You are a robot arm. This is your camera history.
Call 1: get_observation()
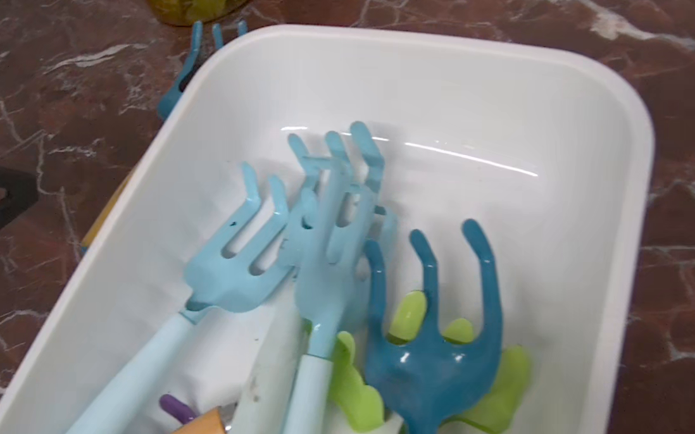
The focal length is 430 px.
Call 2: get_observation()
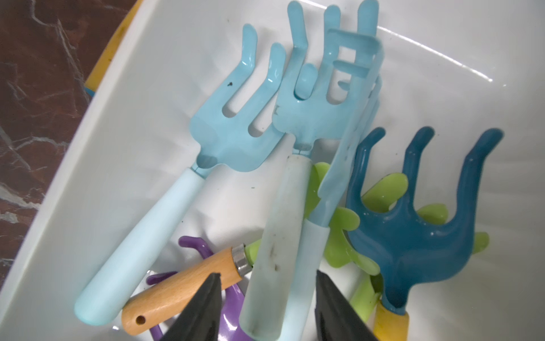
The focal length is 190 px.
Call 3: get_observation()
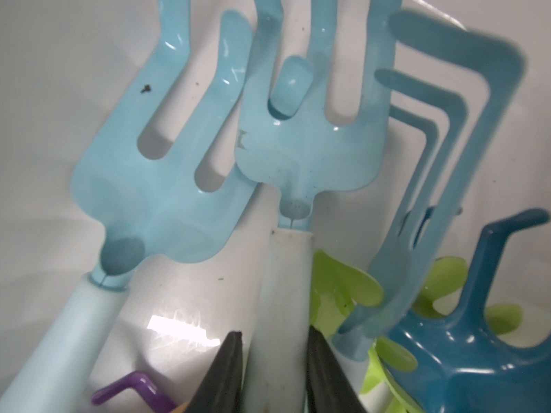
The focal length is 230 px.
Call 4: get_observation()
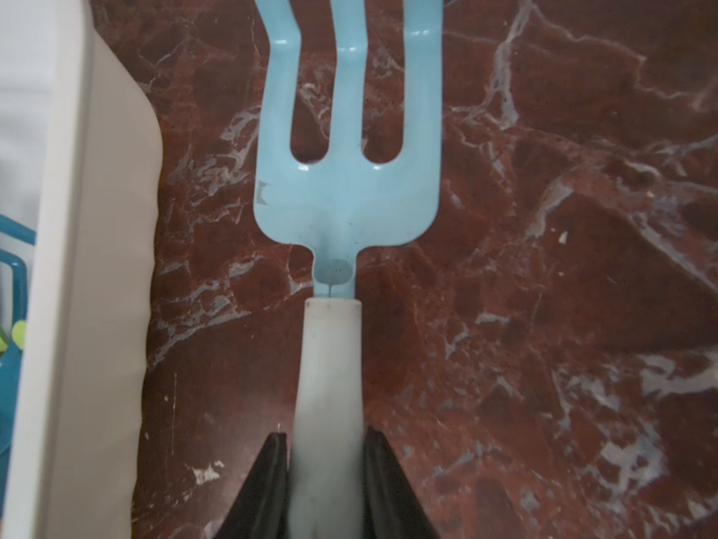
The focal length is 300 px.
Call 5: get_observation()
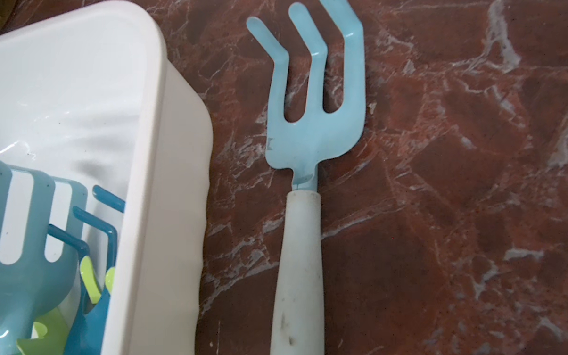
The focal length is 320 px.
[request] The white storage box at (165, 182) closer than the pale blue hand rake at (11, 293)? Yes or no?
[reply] Yes.
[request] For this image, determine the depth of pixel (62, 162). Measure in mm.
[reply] 259 millimeters.
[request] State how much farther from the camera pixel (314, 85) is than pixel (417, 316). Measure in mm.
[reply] 54 millimeters.
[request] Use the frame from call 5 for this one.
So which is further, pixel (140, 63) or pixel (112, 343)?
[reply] Pixel (140, 63).
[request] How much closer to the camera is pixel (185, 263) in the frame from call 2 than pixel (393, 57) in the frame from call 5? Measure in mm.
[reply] 31 millimeters.
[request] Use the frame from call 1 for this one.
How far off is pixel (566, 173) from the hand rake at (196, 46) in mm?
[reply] 322 millimeters.
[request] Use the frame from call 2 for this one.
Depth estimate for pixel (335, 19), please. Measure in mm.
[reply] 138 millimeters.
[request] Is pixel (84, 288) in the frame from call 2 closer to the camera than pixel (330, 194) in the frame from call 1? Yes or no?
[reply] Yes.
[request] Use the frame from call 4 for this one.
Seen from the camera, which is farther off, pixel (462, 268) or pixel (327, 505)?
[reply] Pixel (462, 268).
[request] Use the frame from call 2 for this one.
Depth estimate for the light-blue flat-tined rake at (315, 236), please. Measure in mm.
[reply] 120 millimeters.
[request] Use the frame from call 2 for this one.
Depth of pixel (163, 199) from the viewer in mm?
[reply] 129 millimeters.
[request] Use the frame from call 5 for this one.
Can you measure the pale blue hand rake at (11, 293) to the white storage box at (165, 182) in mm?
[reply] 117 millimeters.
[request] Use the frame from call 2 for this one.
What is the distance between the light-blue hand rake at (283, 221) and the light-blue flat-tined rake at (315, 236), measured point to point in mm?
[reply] 23 millimeters.
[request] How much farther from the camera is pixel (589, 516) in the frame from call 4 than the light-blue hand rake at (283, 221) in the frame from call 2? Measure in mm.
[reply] 26 millimeters.
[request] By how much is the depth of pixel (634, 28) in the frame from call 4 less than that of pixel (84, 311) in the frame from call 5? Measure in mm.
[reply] 28 millimeters.
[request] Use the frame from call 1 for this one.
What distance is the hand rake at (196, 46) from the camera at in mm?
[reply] 399 millimeters.
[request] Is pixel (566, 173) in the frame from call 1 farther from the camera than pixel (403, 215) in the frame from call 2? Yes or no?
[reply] Yes.
